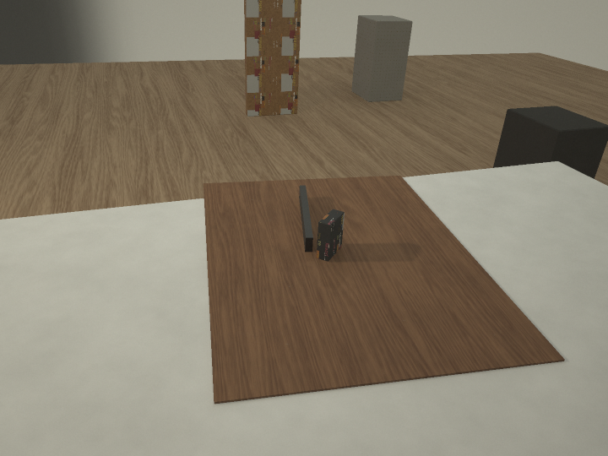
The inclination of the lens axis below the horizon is 29 degrees.
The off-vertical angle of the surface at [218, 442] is 90 degrees.
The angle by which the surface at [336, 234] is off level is 90 degrees.
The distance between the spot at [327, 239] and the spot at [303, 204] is 4.4 in.
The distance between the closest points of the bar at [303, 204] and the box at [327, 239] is 0.4 in.
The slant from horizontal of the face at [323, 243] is 90 degrees.
